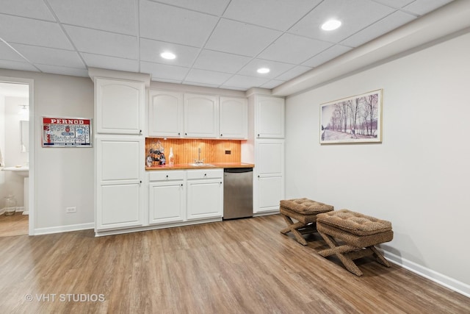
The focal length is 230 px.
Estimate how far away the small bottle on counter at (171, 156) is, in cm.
429.7
